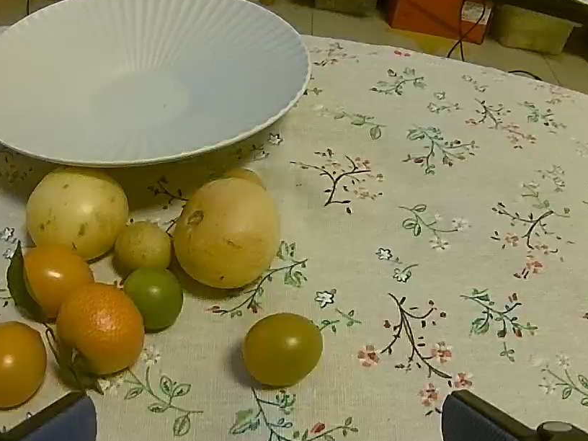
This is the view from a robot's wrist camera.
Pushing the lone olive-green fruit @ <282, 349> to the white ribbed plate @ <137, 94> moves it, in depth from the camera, farther
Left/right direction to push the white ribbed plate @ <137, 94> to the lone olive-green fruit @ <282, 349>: right.
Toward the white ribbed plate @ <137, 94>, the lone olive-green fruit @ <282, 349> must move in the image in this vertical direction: up.
